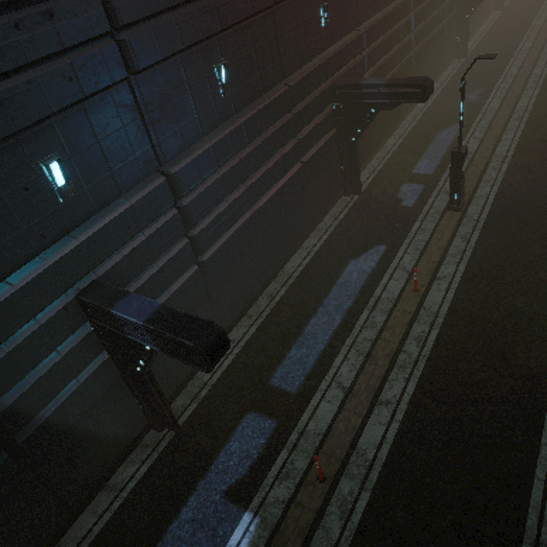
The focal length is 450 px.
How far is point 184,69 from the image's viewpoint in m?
10.7

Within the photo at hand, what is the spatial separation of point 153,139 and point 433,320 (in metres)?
9.30

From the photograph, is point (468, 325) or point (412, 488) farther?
point (468, 325)

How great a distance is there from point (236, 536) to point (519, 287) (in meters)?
10.3

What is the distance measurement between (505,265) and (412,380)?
17.9ft

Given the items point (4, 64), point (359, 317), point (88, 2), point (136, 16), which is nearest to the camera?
point (4, 64)

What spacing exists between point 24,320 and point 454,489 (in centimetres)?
938

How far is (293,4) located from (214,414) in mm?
12622

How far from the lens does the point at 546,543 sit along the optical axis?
9088mm

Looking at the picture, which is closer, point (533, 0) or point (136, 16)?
point (136, 16)

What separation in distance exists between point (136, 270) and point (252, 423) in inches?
196

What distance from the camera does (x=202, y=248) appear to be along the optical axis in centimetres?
1249

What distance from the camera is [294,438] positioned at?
11562 millimetres

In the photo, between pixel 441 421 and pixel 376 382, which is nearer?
pixel 441 421

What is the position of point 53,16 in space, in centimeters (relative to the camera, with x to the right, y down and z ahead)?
(-394, -461, 758)

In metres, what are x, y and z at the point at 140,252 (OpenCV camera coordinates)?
(-3.16, -0.54, 10.63)

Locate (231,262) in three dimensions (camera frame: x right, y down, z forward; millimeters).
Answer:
(-1339, -407, 14116)

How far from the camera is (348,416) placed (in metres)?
11.7

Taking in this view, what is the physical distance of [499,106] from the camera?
76.6 ft

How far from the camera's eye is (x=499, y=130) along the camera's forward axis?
69.8 feet

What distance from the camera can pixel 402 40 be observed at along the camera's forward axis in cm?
2147

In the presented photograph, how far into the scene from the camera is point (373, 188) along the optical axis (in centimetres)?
1956

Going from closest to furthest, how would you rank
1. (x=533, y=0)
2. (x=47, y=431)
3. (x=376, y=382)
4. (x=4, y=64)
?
(x=4, y=64) < (x=47, y=431) < (x=376, y=382) < (x=533, y=0)
